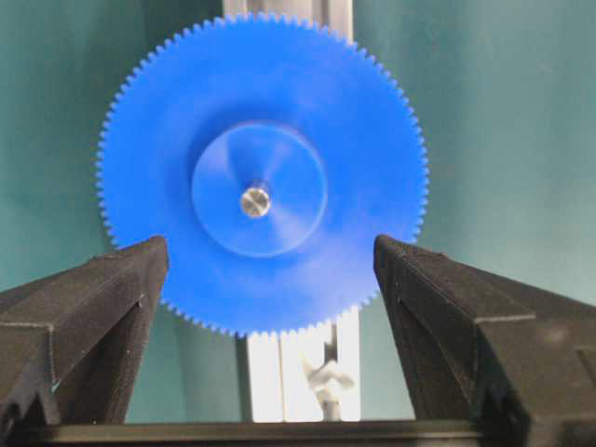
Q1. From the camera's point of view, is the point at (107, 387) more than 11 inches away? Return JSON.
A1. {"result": false}

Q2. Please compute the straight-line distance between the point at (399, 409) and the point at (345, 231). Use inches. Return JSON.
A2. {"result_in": 5.6}

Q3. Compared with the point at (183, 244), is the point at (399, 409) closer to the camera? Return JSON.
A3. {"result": false}

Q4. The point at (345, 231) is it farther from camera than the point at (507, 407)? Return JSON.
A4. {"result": true}

